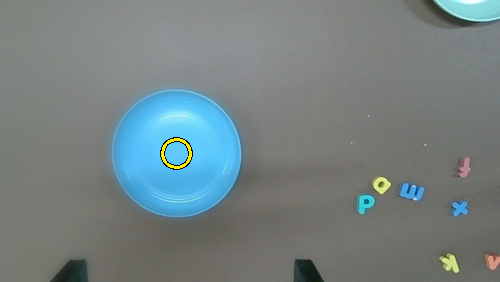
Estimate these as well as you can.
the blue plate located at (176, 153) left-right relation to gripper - left
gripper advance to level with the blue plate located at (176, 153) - 39.0 centimetres
